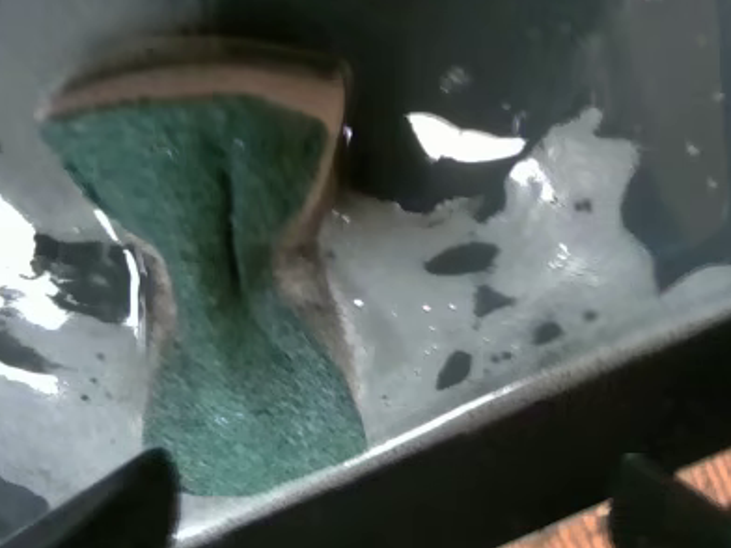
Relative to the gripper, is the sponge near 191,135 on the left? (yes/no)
yes
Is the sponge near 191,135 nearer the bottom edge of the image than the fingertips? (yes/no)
no
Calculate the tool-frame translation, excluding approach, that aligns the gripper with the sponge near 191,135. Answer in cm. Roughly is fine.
left 3, up 5
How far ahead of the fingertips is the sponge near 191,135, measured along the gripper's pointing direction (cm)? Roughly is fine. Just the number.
2
